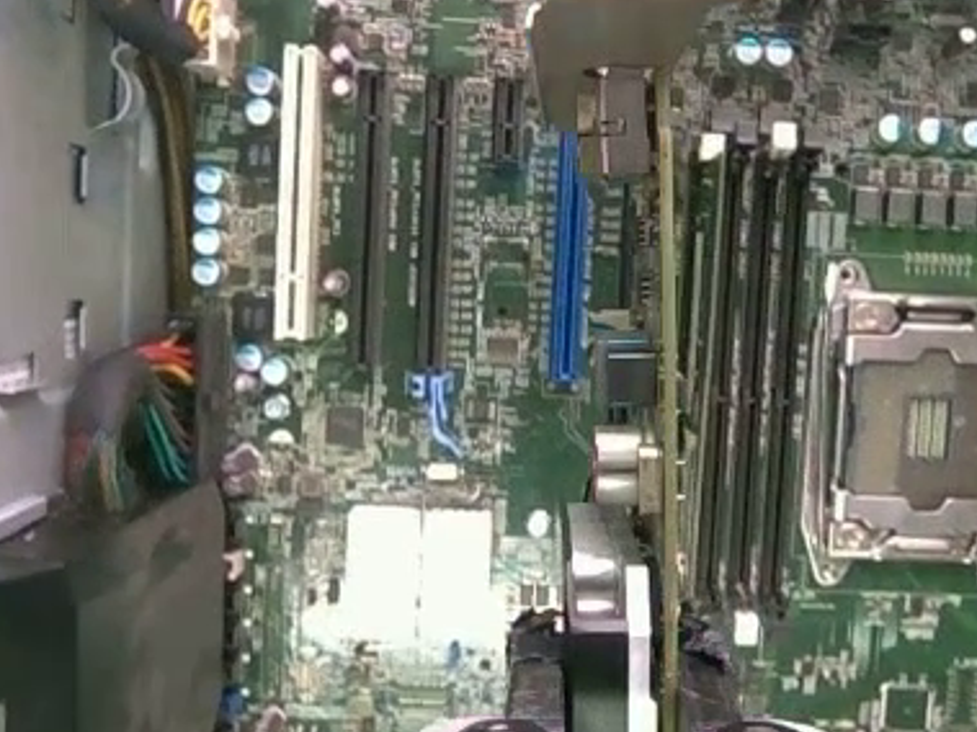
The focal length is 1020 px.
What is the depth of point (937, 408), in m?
0.320
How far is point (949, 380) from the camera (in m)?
0.319
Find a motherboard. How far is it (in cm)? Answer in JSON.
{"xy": [955, 155], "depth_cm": 31.5}
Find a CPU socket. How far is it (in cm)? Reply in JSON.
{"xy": [924, 382], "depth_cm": 31.8}
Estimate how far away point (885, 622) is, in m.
0.326
